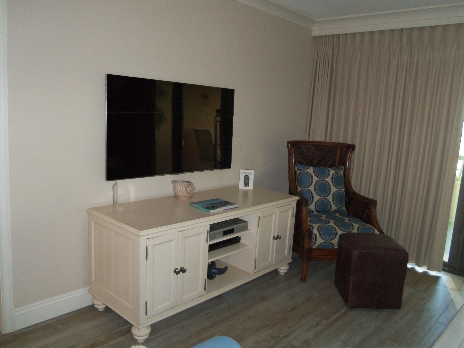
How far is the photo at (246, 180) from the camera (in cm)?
345.3
